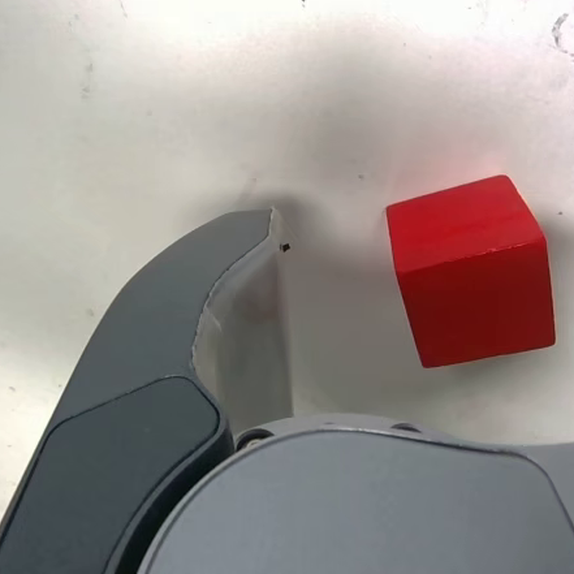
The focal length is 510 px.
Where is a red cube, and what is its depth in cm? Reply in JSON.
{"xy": [469, 242], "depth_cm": 14.1}
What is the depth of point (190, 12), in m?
0.15
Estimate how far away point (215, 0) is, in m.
0.14
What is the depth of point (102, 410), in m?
0.07
